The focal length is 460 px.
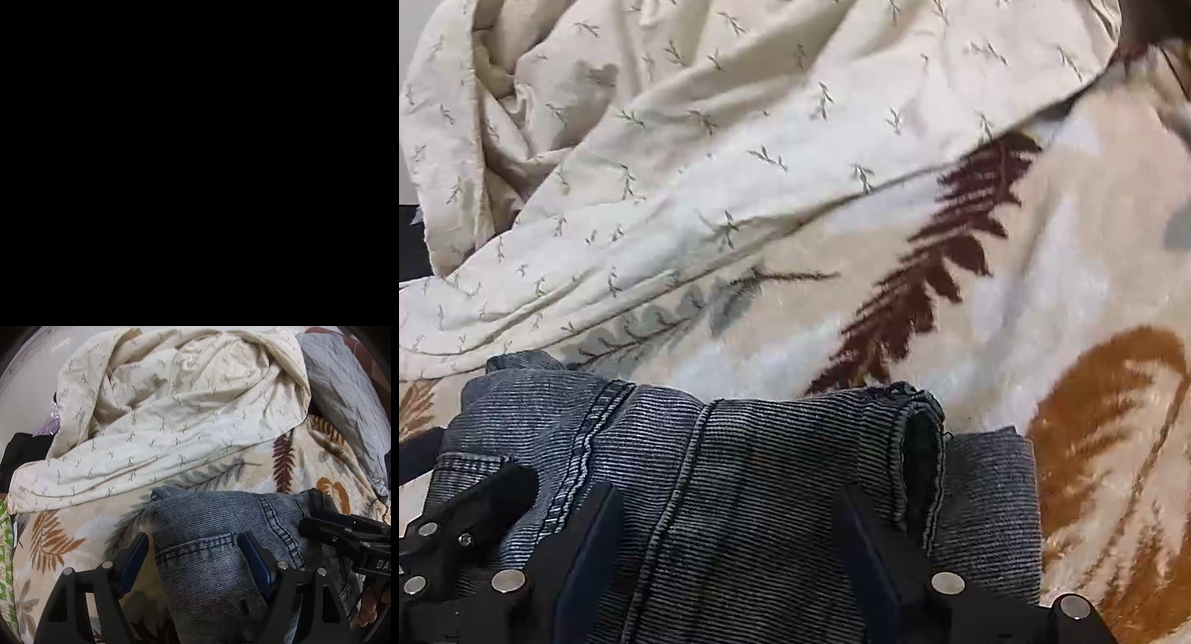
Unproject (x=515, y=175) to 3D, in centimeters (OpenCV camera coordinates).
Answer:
(-23.0, -13.3, 32.2)

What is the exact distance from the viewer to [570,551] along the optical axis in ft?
0.247

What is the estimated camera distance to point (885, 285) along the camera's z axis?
0.630 feet

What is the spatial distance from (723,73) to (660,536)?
0.260 m

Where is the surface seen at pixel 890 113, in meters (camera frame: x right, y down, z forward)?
(0.055, -0.113, 0.227)

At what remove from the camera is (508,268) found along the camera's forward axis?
31.4 centimetres

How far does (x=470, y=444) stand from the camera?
0.143 meters

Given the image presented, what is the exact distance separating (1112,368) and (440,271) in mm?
502

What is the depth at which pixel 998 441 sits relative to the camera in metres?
0.106

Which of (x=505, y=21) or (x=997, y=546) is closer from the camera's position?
(x=997, y=546)

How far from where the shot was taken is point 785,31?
0.785ft

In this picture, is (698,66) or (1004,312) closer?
(1004,312)

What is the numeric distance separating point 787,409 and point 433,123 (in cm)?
39.0

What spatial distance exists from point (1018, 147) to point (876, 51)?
0.100 metres

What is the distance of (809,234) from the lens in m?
0.221

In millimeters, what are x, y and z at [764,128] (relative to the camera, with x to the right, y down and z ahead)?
(-14, -110, 243)

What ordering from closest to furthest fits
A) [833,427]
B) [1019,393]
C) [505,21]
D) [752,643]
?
[752,643] → [833,427] → [1019,393] → [505,21]

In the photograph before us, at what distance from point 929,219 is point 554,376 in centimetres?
17.7

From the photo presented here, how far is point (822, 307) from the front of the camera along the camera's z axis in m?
0.197

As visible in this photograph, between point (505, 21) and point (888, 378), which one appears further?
point (505, 21)

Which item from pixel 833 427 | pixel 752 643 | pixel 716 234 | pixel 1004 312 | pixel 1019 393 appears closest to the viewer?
pixel 752 643

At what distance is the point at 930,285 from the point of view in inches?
7.18

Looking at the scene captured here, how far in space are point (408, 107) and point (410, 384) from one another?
0.902ft
